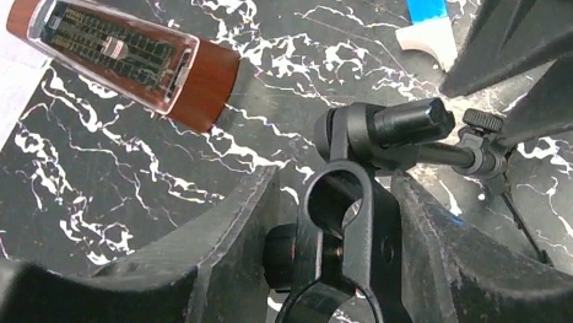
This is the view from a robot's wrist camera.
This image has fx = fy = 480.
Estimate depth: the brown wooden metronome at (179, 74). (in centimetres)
44.6 centimetres
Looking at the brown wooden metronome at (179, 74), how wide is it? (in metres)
0.062 metres
